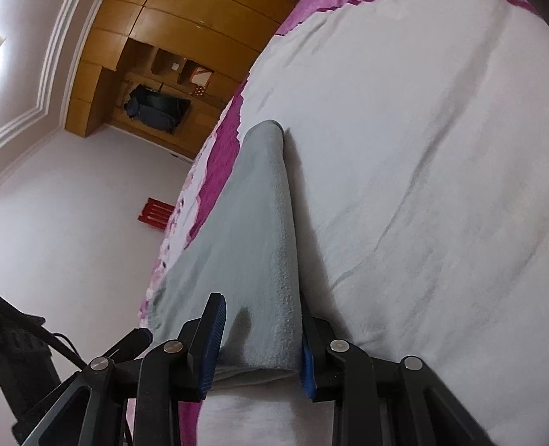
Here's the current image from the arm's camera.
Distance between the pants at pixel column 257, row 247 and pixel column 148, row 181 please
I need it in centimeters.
300.2 centimeters
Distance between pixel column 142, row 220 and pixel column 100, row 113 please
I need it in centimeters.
189.8 centimeters
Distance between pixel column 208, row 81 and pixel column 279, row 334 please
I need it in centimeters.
292.1 centimeters
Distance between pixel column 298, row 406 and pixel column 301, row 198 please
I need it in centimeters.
11.3 centimeters
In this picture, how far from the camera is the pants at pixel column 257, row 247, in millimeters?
142 millimeters
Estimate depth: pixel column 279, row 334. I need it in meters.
0.092 meters
